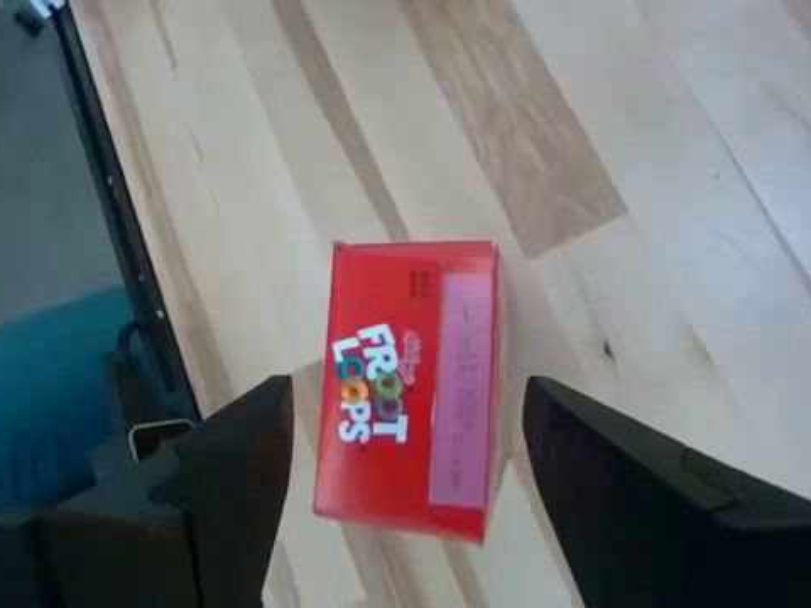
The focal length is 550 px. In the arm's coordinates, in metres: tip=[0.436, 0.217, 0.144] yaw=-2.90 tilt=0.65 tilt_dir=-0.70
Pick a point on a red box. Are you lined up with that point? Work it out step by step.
Red box: pixel (413, 450)
Where the gripper would land, going straight down: (445, 400)
Gap right in the image ~ -0.008 m
Gap up in the image ~ -0.011 m
Image right, in the arm's axes = (cos(yaw), sin(yaw)) = (cos(-2.90), sin(-2.90)) = (-0.971, -0.239)
Image up, in the arm's axes = (-sin(yaw), cos(yaw)) = (0.239, -0.971)
Move = gap right * image right + gap up * image up = -0.008 * (-0.971, -0.239) + (-0.011) * (0.239, -0.971) = (0.005, 0.013) m
Target = tip + move = (0.436, 0.217) + (0.005, 0.013) = (0.441, 0.230) m
Distance to move = sqrt(0.005**2 + 0.013**2) = 0.014 m
Lined up (within 0.02 m)? 0.014 < 0.02, so yes
